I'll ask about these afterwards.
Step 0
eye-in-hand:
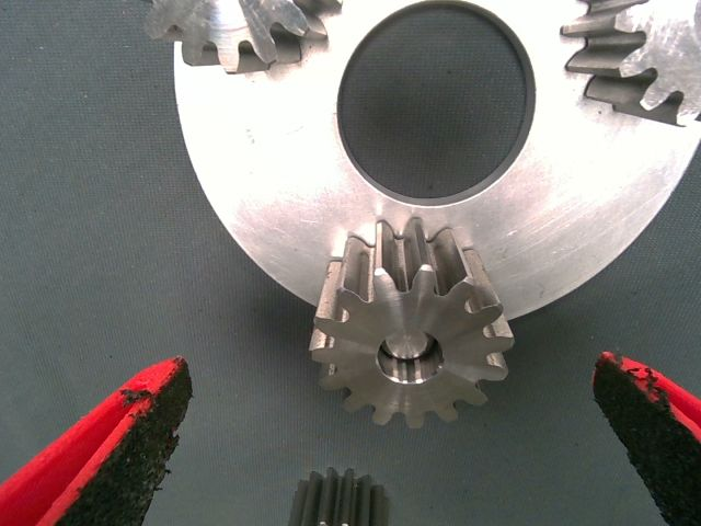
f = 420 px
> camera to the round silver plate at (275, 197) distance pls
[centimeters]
about 12.3 centimeters
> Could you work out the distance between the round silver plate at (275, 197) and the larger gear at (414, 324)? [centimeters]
about 5.5 centimeters
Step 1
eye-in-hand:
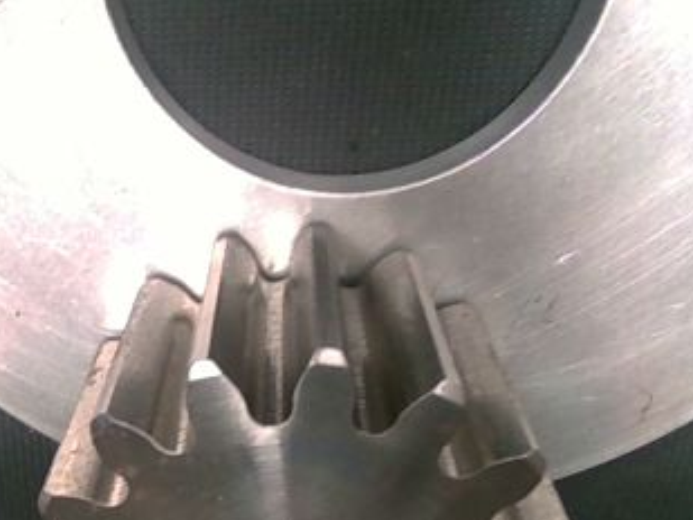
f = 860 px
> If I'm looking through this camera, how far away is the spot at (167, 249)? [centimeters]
about 9.9 centimeters
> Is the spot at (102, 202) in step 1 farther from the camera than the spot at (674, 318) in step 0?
no
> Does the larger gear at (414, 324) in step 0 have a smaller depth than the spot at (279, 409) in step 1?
no
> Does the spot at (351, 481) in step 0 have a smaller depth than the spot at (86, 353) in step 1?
no
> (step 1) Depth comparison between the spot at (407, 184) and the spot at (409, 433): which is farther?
the spot at (407, 184)
